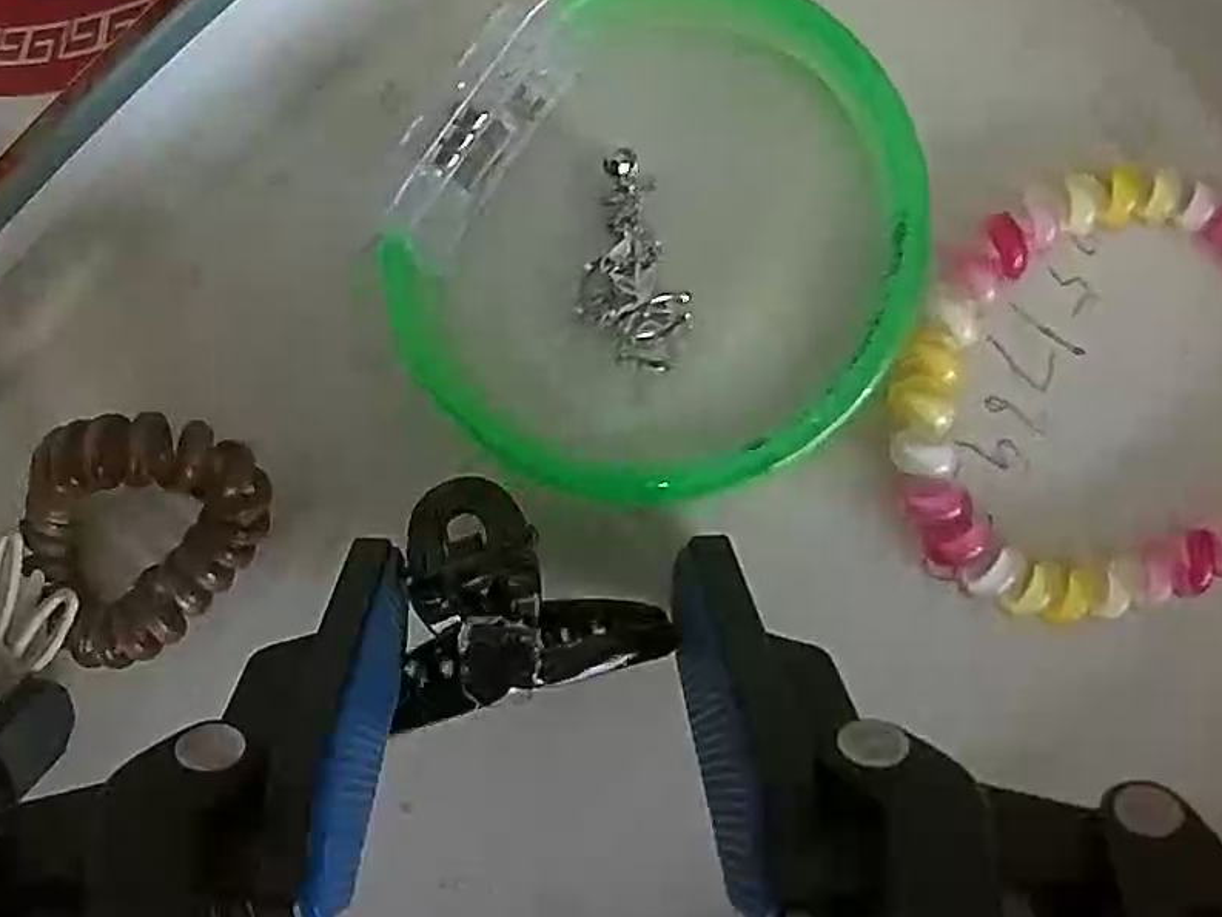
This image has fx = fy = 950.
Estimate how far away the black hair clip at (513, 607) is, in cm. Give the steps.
Real size: about 2.8 cm
Endpoints: (476, 477), (537, 689)
Apparent size = sqrt((537 - 476)^2 + (689 - 477)^2) = 221 px
Depth = focal length * real size / apparent size = 950 * 2.8 / 221 = 12.0 cm
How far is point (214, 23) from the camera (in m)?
0.131
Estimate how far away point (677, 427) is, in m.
0.130
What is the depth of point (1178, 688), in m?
0.108
